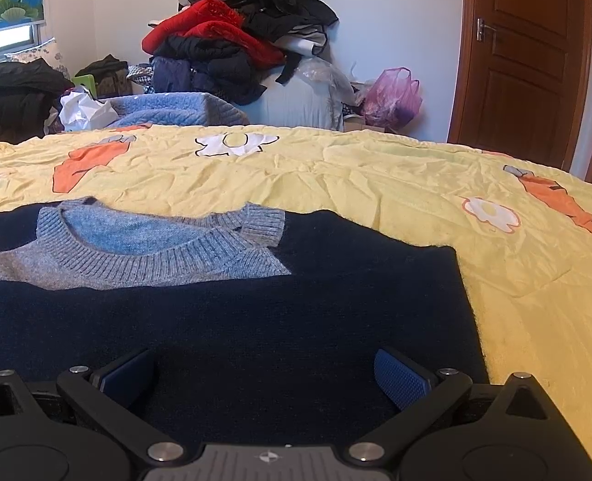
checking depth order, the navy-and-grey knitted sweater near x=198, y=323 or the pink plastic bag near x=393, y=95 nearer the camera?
The navy-and-grey knitted sweater
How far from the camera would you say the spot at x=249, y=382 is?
129 millimeters
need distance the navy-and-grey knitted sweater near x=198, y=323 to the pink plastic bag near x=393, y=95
1743 millimeters
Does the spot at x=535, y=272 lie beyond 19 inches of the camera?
No
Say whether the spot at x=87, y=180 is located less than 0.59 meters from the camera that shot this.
Yes
